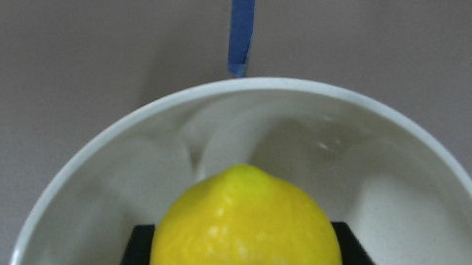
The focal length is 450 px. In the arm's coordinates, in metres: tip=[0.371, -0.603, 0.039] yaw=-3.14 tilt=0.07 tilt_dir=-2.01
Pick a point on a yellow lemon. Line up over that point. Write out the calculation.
Yellow lemon: at (245, 246)
Going straight down, the gripper lands at: (238, 246)
Gap right in the image: about -0.002 m
Gap up in the image: about 0.016 m
Image right, in the arm's axes = (cos(yaw), sin(yaw)) = (cos(-3.14), sin(-3.14)) = (-1.000, -0.002)
Image up, in the arm's axes = (-sin(yaw), cos(yaw)) = (0.002, -1.000)
Move = gap right * image right + gap up * image up = -0.002 * (-1.000, -0.002) + 0.016 * (0.002, -1.000) = (0.002, -0.016) m
Target = tip + move = (0.371, -0.603) + (0.002, -0.016) = (0.373, -0.619) m
Length of the move = sqrt(0.002^2 + (-0.016)^2) = 0.016 m
Lined up before moving (within 0.02 m)? 0.016 < 0.02, so yes
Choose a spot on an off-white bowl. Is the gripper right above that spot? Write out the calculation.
Off-white bowl: at (380, 175)
Going straight down, the gripper lands at: (238, 246)
Gap right in the image: about 0.066 m
Gap up in the image: about 0.014 m
Image right, in the arm's axes = (cos(yaw), sin(yaw)) = (cos(-3.14), sin(-3.14)) = (-1.000, -0.002)
Image up, in the arm's axes = (-sin(yaw), cos(yaw)) = (0.002, -1.000)
Move = gap right * image right + gap up * image up = 0.066 * (-1.000, -0.002) + 0.014 * (0.002, -1.000) = (-0.066, -0.014) m
Target = tip + move = (0.371, -0.603) + (-0.066, -0.014) = (0.305, -0.617) m
Length of the move = sqrt((-0.066)^2 + (-0.014)^2) = 0.067 m
Lined up (within 0.02 m)? 0.067 >= 0.02, so no
